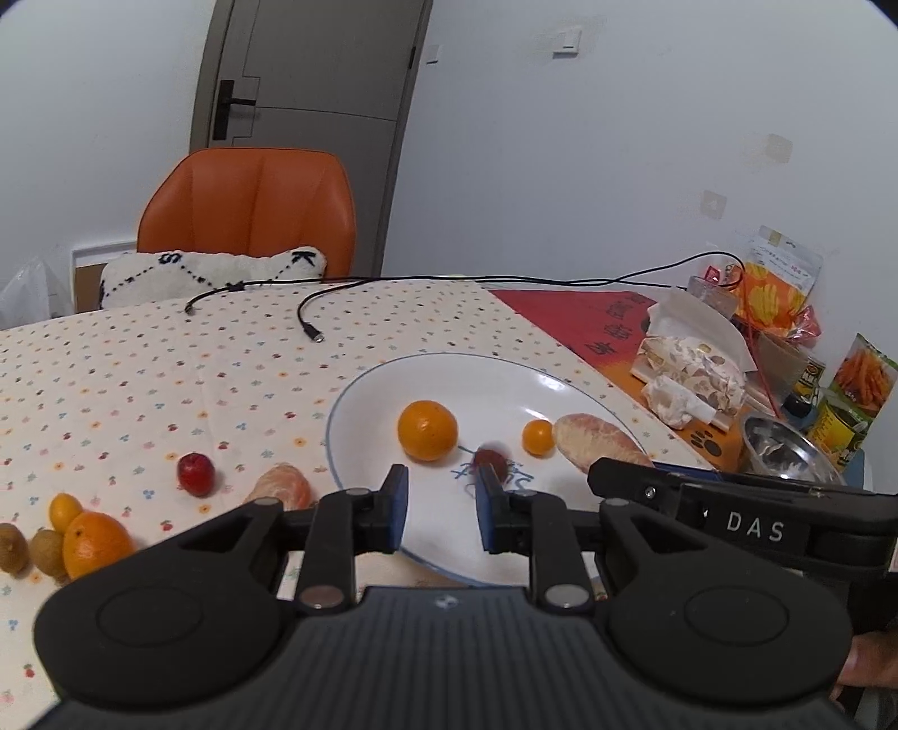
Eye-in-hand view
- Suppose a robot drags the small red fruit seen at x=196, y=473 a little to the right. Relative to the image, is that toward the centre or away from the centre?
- Toward the centre.
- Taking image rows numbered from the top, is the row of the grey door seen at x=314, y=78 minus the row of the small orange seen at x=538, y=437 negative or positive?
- Negative.
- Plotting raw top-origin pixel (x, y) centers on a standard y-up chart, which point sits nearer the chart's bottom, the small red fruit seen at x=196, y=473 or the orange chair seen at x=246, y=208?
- The orange chair.
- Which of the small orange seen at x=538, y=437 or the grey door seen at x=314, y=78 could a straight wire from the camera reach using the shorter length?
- The small orange.
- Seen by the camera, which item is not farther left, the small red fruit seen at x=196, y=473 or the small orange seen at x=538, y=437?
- The small orange.
